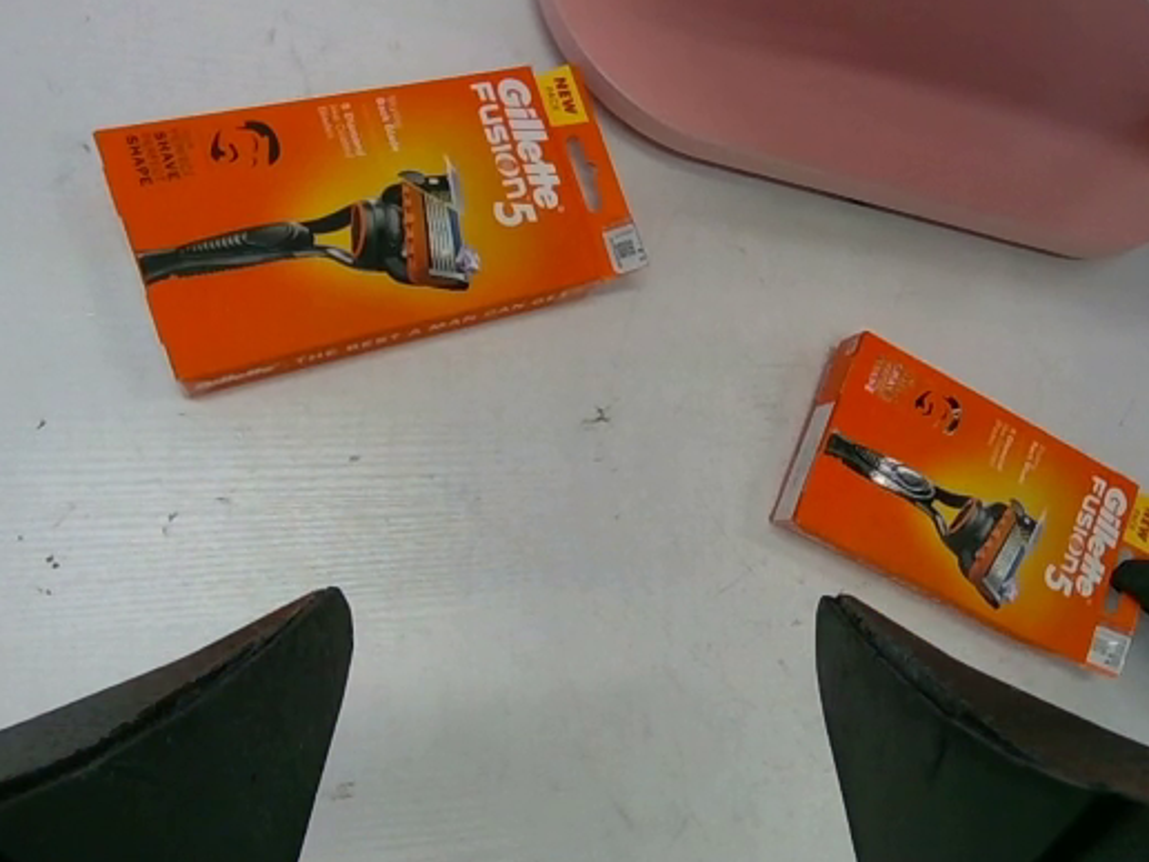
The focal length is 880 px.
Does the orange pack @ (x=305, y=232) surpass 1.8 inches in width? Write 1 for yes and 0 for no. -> 1
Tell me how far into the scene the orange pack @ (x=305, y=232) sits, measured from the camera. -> 33.9 centimeters
